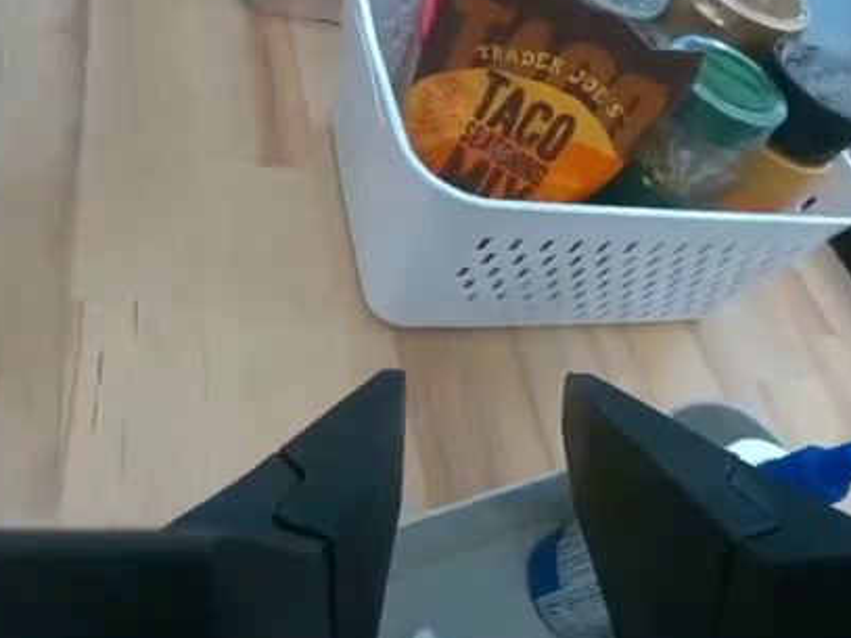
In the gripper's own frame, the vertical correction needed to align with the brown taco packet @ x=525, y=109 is 3.0 cm up.
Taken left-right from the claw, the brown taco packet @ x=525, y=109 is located 2.0 cm right.
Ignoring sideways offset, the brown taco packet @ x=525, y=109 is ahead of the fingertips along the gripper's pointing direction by 13.3 cm.
